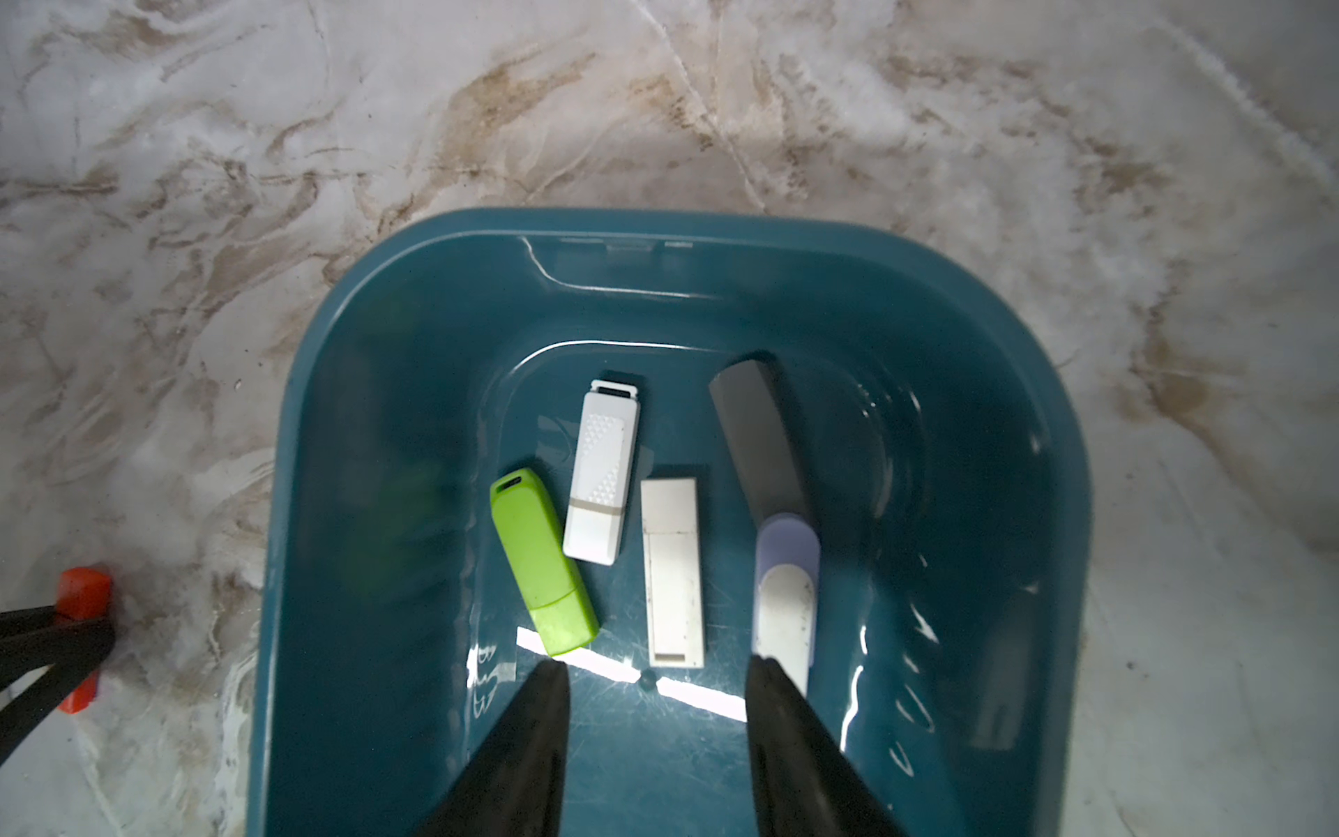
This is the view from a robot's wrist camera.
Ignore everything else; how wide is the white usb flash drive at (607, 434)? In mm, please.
18 mm.

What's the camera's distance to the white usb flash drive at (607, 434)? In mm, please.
151 mm.

